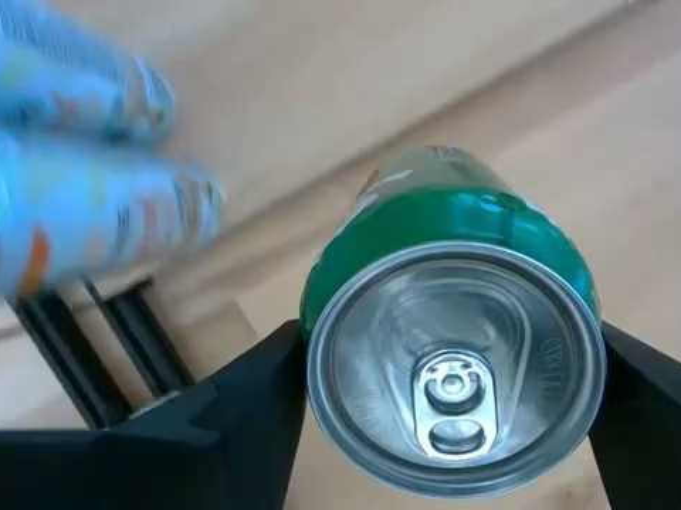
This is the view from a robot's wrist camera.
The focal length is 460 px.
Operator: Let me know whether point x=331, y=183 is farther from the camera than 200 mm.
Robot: Yes.
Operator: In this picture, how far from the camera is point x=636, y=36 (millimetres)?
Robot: Roughly 279 mm from the viewpoint.
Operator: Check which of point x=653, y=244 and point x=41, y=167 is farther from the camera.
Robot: Probably point x=653, y=244.
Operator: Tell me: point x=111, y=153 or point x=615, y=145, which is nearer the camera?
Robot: It's point x=111, y=153.
